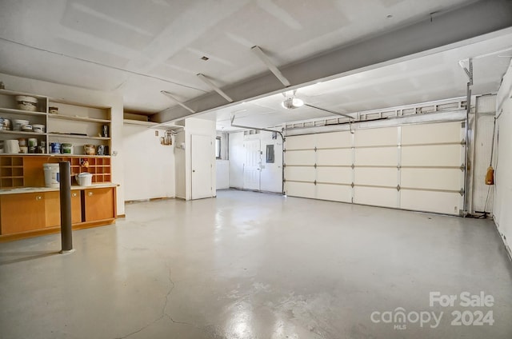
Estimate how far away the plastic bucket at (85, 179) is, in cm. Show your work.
Opposite edges: (75, 178), (92, 178)
Physical size ≈ 30.9 cm
Apparent size = 92 − 75 = 17 px
Focal length ≈ 230 px
Depth = focal length × physical size ÷ apparent size = 230 × 30.9 ÷ 17 = 418.1 cm
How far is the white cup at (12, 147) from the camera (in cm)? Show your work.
Opposite edges: (3, 146), (19, 146)
Physical size ≈ 26.4 cm
Apparent size = 19 − 3 = 16 px
Depth = focal length × physical size ÷ apparent size = 230 × 26.4 ÷ 16 = 379.5 cm
